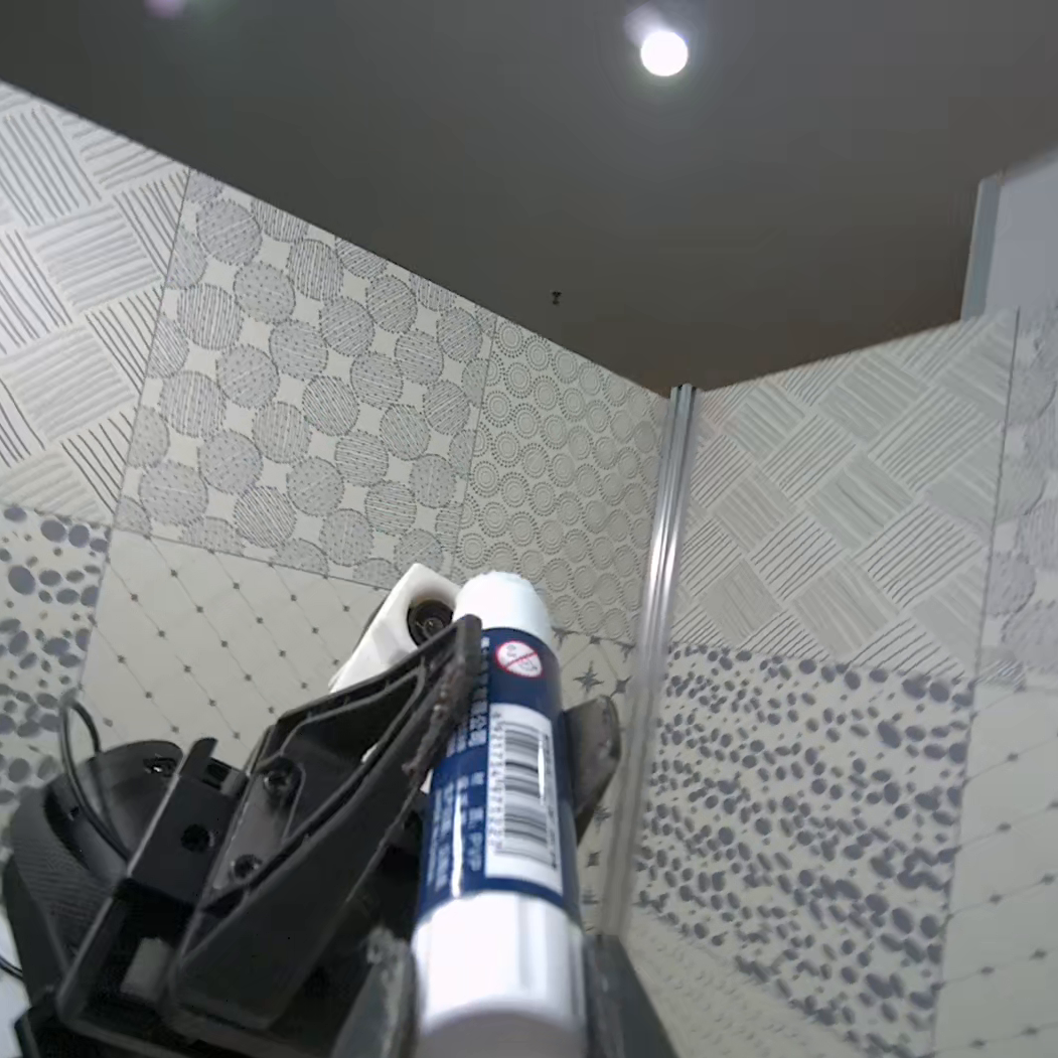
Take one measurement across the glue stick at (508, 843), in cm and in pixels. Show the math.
Physical size ≈ 2.2 cm
Endpoints: (425, 844), (574, 843)
Size in the image = √((574 - 425)² + (844 - 843)²) = 149 px
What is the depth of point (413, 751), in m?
0.114
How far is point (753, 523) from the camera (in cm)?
85.1
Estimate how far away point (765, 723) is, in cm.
79.0
